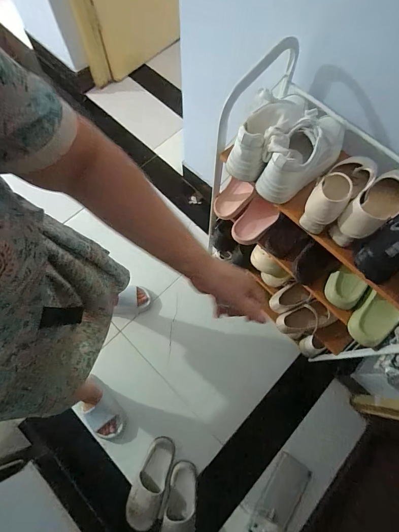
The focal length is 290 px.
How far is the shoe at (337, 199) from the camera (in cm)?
60.8
